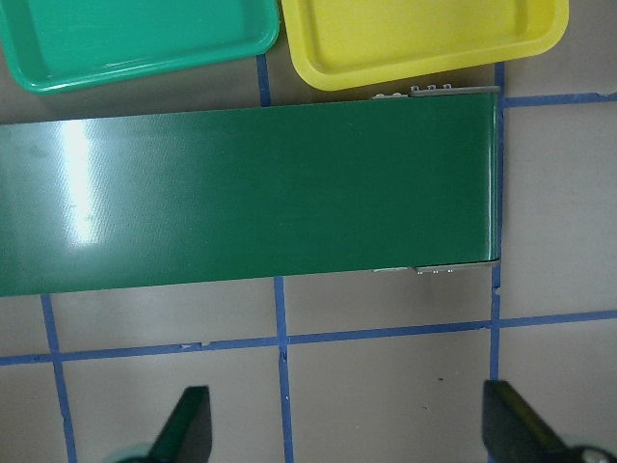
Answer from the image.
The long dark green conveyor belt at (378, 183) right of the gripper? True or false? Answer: True.
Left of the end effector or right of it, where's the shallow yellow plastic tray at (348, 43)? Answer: Right.
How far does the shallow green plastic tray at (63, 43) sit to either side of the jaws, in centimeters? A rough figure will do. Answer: 25 centimeters to the left.
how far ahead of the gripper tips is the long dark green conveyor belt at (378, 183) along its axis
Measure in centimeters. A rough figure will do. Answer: 25 centimeters.
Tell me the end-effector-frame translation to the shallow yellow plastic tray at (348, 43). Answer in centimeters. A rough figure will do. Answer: 2 centimeters to the right, 21 centimeters up, 30 centimeters forward.
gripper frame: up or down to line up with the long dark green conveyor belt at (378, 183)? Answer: Up.
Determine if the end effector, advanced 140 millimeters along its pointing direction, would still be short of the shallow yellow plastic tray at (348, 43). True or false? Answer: True.
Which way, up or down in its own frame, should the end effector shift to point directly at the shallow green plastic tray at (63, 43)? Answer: Up.
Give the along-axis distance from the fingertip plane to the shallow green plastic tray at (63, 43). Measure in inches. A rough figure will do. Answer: 11 inches.
